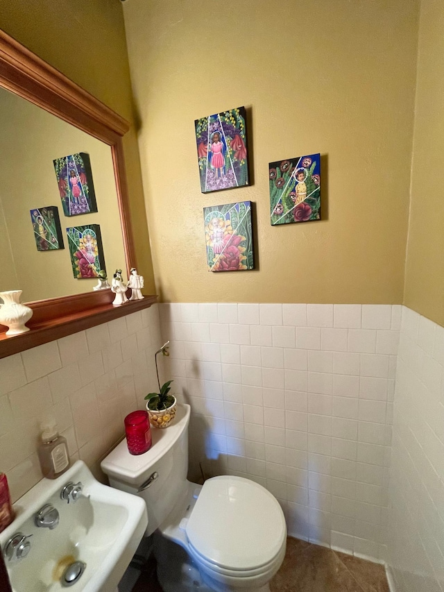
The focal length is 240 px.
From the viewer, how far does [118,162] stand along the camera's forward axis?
3.65ft

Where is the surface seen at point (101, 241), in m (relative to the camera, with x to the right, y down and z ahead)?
(-0.53, -0.24, 1.06)

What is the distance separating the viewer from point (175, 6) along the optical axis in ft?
3.48

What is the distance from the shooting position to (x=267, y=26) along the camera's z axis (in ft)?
3.19

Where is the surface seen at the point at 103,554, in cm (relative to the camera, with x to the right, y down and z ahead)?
(-36, 78, 74)

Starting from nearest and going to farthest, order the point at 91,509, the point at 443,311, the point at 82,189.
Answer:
the point at 443,311
the point at 91,509
the point at 82,189

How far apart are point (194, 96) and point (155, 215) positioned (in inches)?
22.1

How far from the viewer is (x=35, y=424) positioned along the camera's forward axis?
756mm

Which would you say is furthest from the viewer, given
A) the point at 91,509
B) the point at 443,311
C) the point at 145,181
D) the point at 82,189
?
the point at 145,181

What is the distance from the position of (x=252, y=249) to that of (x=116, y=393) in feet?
2.88

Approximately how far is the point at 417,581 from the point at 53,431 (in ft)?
4.40

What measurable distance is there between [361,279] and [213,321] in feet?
2.31

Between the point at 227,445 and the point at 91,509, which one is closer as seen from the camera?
the point at 91,509

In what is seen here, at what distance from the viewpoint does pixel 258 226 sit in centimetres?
111

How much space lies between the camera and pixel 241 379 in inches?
49.8

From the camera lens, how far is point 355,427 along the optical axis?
112 cm

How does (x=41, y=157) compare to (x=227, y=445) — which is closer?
(x=41, y=157)

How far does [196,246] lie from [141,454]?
94 centimetres

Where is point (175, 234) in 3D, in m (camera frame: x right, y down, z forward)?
(-0.24, -0.32, 1.25)

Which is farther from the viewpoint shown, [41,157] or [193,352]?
[193,352]

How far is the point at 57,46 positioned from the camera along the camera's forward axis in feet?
2.85

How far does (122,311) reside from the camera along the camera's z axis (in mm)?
1053

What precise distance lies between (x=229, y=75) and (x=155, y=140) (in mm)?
434
